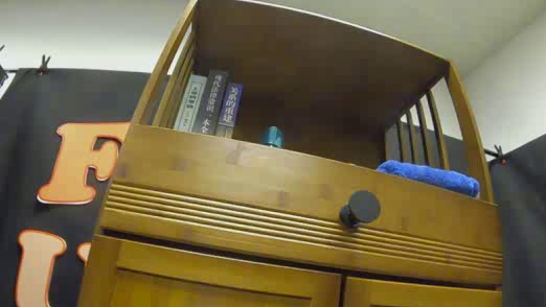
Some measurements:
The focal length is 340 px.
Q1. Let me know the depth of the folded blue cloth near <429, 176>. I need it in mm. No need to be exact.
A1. 490

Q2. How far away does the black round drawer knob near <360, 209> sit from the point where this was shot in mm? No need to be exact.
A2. 358

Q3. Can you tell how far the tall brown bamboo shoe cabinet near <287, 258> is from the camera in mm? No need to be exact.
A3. 342

